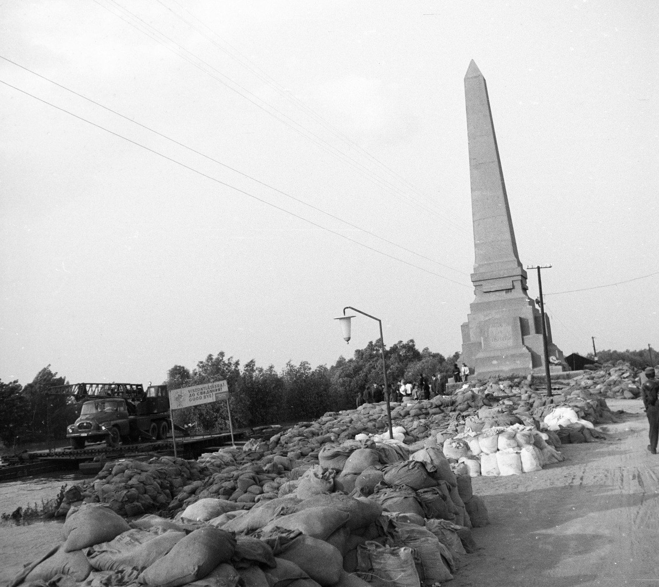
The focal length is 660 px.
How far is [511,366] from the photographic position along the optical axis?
85.0 feet

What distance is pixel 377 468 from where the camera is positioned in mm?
7410

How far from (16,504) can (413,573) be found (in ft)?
38.7

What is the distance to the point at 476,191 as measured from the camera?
88.2 ft

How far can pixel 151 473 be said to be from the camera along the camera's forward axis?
12.8m

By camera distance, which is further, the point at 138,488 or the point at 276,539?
the point at 138,488

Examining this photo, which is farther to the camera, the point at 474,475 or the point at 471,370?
the point at 471,370

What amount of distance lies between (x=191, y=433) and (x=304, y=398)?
16111 millimetres

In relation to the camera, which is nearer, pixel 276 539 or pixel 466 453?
pixel 276 539

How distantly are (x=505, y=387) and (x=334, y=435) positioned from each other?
25.2 ft

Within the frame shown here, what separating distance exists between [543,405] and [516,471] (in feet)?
25.1

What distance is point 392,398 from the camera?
2820 cm

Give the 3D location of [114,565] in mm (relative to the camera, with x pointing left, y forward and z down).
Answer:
(1390, 4266, 1761)

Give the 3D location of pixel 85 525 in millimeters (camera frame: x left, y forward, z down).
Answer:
(1830, 4945, 1739)

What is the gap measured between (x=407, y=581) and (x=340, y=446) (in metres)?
4.47

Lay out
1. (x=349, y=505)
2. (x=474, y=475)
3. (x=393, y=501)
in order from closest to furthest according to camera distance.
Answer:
(x=349, y=505) < (x=393, y=501) < (x=474, y=475)

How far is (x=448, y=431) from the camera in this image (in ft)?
47.1

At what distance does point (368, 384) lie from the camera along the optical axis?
49781 millimetres

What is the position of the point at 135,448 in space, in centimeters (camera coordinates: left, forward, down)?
(596, 2025, 476)

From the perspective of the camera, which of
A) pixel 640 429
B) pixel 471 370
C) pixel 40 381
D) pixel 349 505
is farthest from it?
pixel 40 381

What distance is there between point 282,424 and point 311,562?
1356 inches

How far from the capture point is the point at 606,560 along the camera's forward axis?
542cm

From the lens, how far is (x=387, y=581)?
15.5 feet
